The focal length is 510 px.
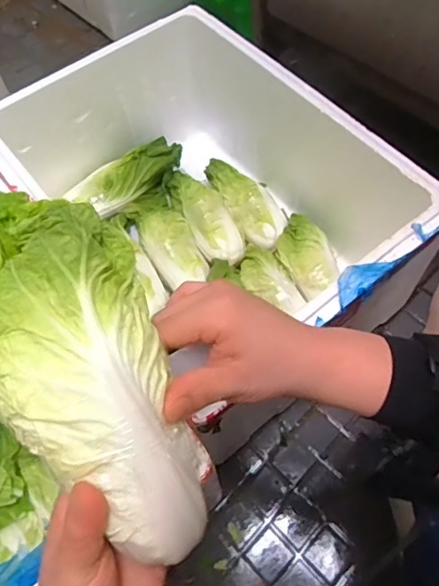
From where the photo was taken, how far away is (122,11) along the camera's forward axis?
1.211 meters

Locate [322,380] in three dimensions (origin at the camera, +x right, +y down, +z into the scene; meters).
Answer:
(0.066, 0.055, 0.330)

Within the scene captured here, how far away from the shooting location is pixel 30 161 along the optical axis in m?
0.862

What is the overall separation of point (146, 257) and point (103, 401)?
641 millimetres

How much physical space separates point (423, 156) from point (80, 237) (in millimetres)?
808

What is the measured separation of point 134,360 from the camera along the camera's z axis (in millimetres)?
274

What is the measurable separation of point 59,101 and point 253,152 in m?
0.369

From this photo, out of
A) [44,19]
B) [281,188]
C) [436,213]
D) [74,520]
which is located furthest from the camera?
[44,19]

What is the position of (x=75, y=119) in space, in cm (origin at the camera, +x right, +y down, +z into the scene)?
(-25.7, -31.0, 89.6)

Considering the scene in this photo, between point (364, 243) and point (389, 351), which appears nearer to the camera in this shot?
point (389, 351)

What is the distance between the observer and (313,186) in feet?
2.975

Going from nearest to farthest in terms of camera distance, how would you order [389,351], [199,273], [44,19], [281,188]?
[389,351]
[199,273]
[281,188]
[44,19]

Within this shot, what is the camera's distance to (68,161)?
924 millimetres

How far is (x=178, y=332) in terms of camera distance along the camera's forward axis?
323 millimetres

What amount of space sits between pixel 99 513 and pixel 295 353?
14.6 centimetres

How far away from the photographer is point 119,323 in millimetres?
274

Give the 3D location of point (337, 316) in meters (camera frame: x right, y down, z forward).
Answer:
(0.140, 0.027, 0.606)

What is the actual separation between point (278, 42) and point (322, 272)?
1.458 feet

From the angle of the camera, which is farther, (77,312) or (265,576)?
(265,576)

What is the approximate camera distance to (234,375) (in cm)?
31.1

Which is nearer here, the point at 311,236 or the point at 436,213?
the point at 436,213

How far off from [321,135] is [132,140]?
1.305 ft

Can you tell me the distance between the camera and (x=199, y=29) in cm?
84.1
